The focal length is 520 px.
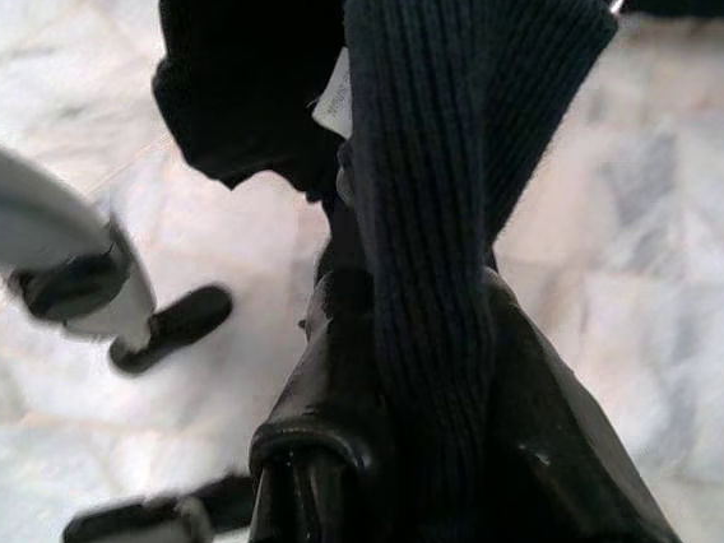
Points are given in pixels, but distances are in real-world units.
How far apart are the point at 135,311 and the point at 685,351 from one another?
0.744 metres

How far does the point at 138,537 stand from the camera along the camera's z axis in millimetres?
350

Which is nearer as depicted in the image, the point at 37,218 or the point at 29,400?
the point at 37,218

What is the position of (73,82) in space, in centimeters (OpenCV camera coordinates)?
(-51.8, -34.0, 90.2)

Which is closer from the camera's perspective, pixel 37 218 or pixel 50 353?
pixel 37 218

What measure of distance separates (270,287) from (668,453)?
0.607 metres

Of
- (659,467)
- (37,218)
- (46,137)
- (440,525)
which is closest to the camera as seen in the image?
(440,525)

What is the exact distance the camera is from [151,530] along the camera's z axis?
36.3 cm

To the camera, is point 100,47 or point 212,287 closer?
point 212,287

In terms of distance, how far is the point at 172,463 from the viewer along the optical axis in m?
0.701

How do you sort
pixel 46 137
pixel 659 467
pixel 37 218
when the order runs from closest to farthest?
pixel 37 218, pixel 659 467, pixel 46 137

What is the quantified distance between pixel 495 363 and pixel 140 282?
0.487 m

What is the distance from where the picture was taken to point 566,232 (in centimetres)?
81.5

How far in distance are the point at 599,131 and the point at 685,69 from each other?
0.654ft

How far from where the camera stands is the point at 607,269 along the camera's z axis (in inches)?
31.24

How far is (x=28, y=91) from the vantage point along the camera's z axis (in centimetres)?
89.9

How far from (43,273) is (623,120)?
34.53 inches

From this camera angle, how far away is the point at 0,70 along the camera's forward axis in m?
0.917

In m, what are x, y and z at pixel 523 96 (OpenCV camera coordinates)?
(0.019, -0.021, 0.061)

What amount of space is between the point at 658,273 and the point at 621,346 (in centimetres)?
13.6

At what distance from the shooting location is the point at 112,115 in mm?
879

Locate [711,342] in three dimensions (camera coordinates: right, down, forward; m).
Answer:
(0.512, 0.103, 0.754)

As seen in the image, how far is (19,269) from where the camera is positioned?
0.377 metres
